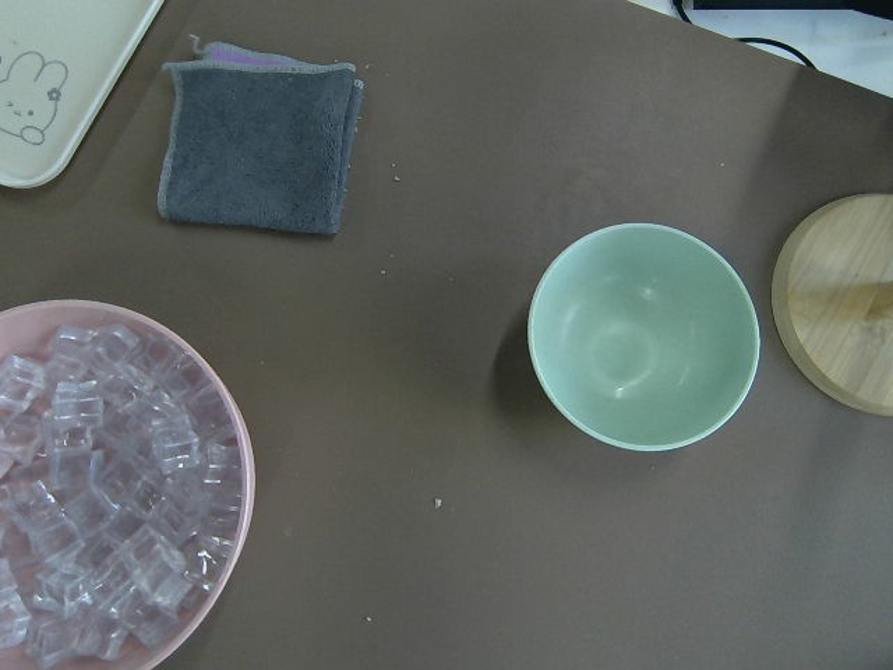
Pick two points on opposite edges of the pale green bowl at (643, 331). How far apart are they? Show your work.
Real size ≈ 13.3 cm
Edge pixels: (592, 233), (695, 440)
Size in the image = √((695 − 592)² + (440 − 233)²) = 231 px
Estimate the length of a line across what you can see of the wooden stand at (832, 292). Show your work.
Real size ≈ 13.1 cm
Edge pixels: (832, 203), (832, 397)
Size in the image = 397 − 203 = 194 px
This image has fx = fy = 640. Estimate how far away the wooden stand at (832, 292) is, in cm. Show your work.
Distance from the camera = focal length × real size ÷ size in the image = 640 × 13.1 ÷ 194 = 43.2 cm
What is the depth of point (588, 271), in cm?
40.2
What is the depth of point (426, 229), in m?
0.444
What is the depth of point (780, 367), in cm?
42.7
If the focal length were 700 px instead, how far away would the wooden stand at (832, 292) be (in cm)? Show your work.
Distance from the camera = focal length × real size ÷ size in the image = 700 × 13.1 ÷ 194 = 47.3 cm
